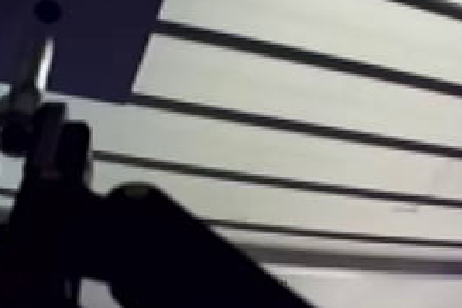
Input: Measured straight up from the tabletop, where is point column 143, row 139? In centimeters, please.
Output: 0.0 cm.
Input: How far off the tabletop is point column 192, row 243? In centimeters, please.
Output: 18.4 cm.
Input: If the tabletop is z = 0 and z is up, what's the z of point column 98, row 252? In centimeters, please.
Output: 17.7 cm.
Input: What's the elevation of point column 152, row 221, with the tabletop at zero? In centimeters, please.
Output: 17.8 cm.
